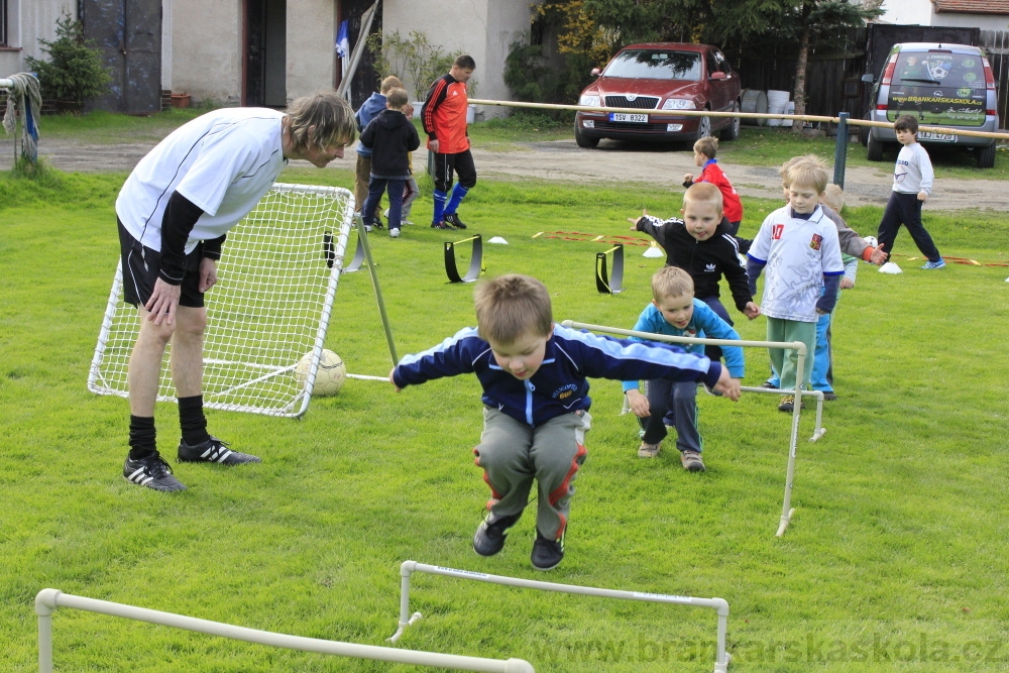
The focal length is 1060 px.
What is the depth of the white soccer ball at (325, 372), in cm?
660.5
